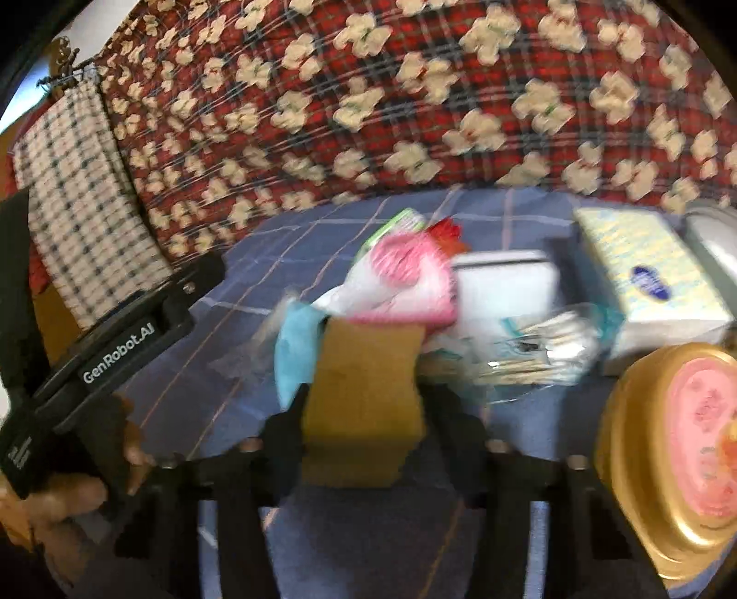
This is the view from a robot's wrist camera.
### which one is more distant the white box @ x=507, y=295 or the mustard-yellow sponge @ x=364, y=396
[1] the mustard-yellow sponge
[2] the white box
2

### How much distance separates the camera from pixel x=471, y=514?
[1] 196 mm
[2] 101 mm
2

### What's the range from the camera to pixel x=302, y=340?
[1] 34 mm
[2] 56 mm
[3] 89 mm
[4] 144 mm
4

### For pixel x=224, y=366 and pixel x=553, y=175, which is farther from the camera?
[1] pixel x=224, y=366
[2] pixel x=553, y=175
2

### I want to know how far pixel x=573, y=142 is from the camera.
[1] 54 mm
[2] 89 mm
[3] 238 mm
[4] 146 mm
3

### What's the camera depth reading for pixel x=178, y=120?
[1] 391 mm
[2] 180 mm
1

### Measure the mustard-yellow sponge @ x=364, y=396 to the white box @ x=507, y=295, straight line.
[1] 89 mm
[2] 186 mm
1

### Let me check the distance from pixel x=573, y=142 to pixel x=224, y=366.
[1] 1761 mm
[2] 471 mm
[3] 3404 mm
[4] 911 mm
2

